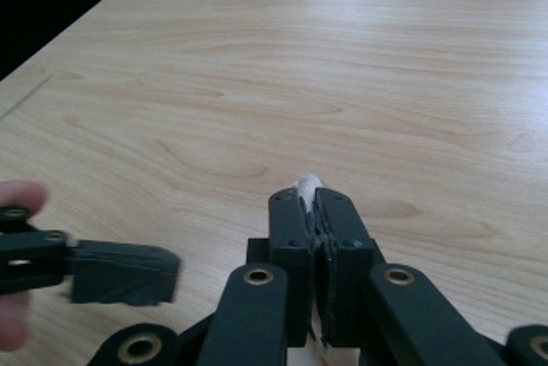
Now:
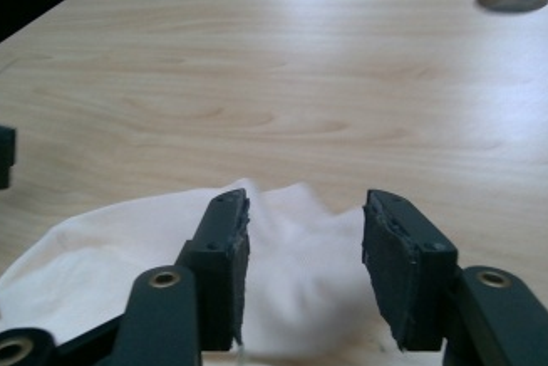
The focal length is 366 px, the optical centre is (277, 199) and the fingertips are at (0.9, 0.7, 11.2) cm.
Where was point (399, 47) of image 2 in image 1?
[481, 97]
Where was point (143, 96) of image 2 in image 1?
[178, 140]
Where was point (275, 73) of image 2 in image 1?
[330, 122]
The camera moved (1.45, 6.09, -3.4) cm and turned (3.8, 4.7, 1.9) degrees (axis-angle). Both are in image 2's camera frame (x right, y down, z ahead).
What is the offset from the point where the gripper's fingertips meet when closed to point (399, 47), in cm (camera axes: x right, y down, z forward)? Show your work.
Same point in image 1: (481, 97)
Lens distortion: small
Without the rotation = (481, 97) rotated by (-3.8, -4.7, -1.9) degrees = (438, 120)
Shift in y = 120 - 47 = 73 px
Pixels from centre = 120 - 199 = -79 px
Depth = (focal length * move down - pixels from centre * move ahead) / shift = (366 * 6.09 - (-79) * (-3.4)) / 73 = (2228.94 - 268.6) / 73 = 1960.34 / 73 = 26.9 cm
Right of the camera = (x - centre x) * depth / focal length = (399 - 277) * 26.9 / 366 = 9.0 cm
Down from the camera = (y - centre y) * depth / focal length = (47 - 199) * 26.9 / 366 = -11.2 cm
From the fingertips = (right, down, depth) - fingertips = (9.0, -11.2, 26.9) - (0.9, 0.7, 11.2) = (8.1, -11.9, 15.7) cm
Between the fingers? no
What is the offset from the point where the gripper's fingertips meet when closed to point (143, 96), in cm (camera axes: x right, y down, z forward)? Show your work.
Same point in image 1: (178, 140)
Lens distortion: small
Without the rotation = (178, 140) rotated by (-3.8, -4.7, -1.9) degrees = (144, 167)
Shift in y = 167 - 96 = 71 px
Pixels from centre = 167 - 199 = -32 px
Depth = (focal length * move down - pixels from centre * move ahead) / shift = (366 * 6.09 - (-32) * (-3.4)) / 71 = (2228.94 - 108.8) / 71 = 2120.14 / 71 = 29.9 cm
Right of the camera = (x - centre x) * depth / focal length = (143 - 277) * 29.9 / 366 = -10.9 cm
Down from the camera = (y - centre y) * depth / focal length = (96 - 199) * 29.9 / 366 = -8.4 cm
From the fingertips = (right, down, depth) - fingertips = (-10.9, -8.4, 29.9) - (0.9, 0.7, 11.2) = (-11.8, -9.1, 18.7) cm
Between the fingers? no
